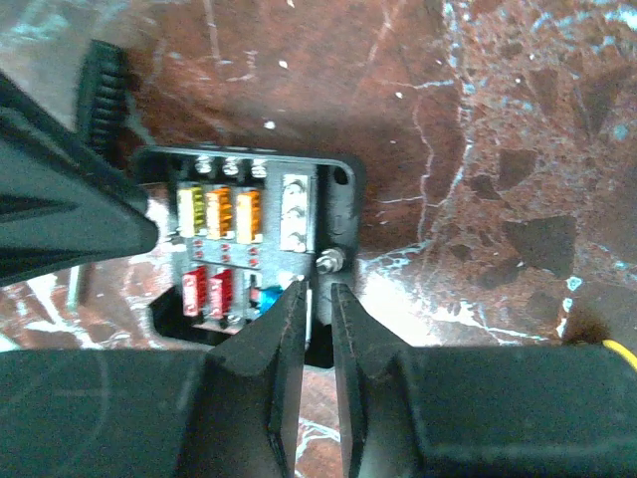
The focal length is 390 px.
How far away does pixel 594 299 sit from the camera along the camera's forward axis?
0.509 ft

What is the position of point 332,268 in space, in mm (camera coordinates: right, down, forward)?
(5, 10, 155)

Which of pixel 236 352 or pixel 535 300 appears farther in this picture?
pixel 535 300

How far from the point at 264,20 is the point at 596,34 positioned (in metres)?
0.12

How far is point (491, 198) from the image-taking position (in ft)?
0.51

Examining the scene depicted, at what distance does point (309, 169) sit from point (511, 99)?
0.08m

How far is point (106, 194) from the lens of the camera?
0.457 feet

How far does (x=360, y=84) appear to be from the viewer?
15.3cm

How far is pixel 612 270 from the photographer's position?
15.0cm

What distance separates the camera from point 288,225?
0.15m

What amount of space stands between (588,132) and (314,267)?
0.11 metres

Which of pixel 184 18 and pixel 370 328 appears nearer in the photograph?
pixel 370 328

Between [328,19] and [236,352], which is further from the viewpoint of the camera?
[328,19]

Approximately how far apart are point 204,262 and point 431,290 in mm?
99

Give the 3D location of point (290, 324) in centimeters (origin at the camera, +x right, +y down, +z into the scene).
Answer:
(-0.8, 2.1, 10.0)

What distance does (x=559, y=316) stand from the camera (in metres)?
0.16

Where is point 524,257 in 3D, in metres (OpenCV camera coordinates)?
(0.082, 0.006, 0.157)

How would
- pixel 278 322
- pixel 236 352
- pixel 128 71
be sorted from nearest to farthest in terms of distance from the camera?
pixel 236 352 < pixel 278 322 < pixel 128 71

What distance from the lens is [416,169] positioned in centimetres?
15.8

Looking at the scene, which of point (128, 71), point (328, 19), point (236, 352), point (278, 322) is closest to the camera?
point (236, 352)

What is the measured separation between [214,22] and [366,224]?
4.14 inches

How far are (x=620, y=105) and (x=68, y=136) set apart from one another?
0.20 m

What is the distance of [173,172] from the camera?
164 mm
